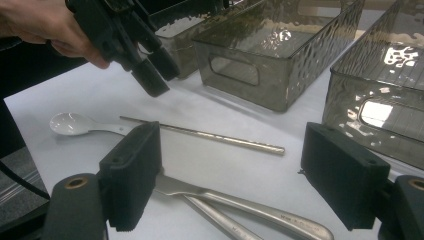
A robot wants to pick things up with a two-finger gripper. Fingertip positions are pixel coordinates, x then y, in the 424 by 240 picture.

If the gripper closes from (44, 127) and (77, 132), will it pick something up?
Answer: No

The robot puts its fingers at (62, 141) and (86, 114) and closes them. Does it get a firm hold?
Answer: Yes

